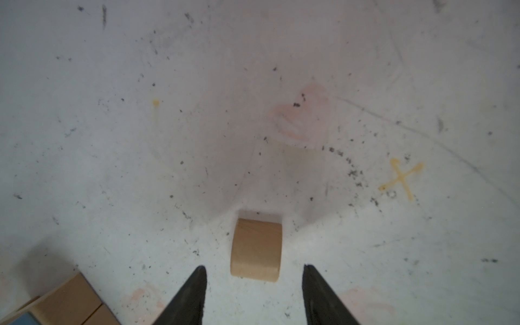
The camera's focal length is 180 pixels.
If the yellow cross stays put, which way does the faded pink heart go to reach it, right or left?
Options: right | left
right
Is the faded pink heart under 6 centimeters wide?
Options: Yes | No
Yes
In the frame, which way do you look from the faded pink heart to find the yellow cross: down or up?
Options: down | up
down
